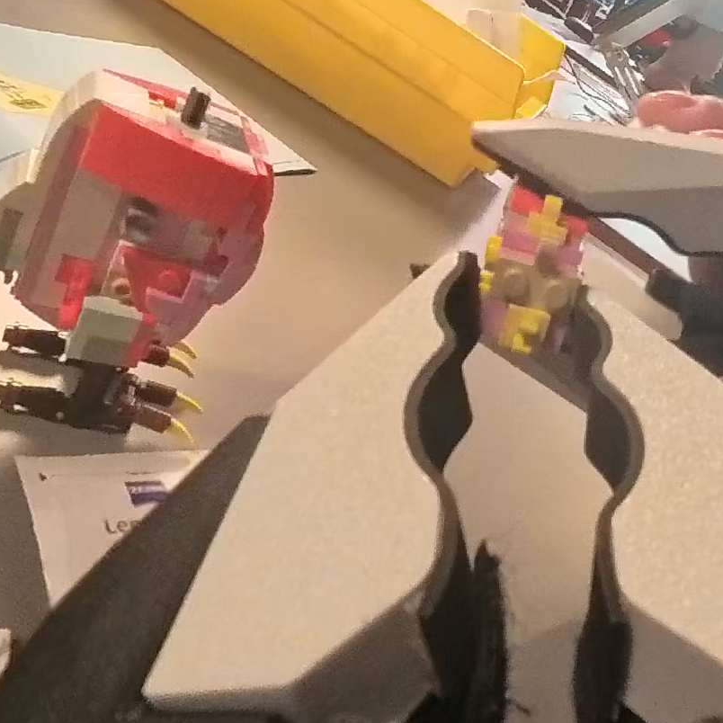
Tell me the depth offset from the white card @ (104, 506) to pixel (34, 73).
16.7 cm
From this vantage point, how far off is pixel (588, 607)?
24.1 cm
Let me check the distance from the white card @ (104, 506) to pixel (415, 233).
27.7 cm
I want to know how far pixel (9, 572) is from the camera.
18.1 cm
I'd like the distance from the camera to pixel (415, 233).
43.5 cm
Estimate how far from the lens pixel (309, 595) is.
7.5 cm
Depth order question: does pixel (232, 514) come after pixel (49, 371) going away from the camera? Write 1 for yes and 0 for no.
0
